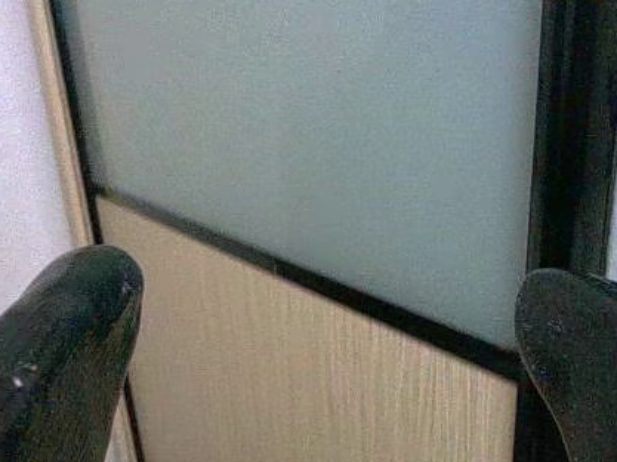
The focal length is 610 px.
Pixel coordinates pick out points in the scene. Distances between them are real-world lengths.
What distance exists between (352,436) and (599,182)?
315mm

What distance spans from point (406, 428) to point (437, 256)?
5.73 inches

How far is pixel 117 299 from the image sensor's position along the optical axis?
0.080 meters

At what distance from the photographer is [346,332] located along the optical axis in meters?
0.493

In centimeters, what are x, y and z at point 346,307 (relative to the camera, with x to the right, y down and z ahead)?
(3.1, 6.2, 49.0)

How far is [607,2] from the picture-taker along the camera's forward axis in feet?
0.913

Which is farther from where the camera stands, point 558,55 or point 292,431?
point 292,431

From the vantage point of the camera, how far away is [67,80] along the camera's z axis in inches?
36.25

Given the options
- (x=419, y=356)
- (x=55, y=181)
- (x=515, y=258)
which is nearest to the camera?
(x=515, y=258)

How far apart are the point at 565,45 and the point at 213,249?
0.444 metres

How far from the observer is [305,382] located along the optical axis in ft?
1.844

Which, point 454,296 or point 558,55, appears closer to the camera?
point 558,55

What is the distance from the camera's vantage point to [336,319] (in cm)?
50.0

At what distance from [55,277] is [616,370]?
0.074m

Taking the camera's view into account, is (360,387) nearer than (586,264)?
No

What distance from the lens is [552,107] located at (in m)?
0.306

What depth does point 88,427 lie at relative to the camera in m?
0.074

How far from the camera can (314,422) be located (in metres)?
0.566

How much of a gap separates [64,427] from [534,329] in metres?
0.071

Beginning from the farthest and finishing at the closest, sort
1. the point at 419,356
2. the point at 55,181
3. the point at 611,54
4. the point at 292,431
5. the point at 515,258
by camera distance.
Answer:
the point at 55,181 > the point at 292,431 > the point at 419,356 > the point at 515,258 > the point at 611,54

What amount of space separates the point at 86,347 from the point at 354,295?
41.5 centimetres

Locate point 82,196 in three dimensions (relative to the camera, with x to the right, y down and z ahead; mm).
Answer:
(-361, -55, 953)

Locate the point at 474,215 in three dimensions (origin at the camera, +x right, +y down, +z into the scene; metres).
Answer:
(0.101, -0.009, 0.371)
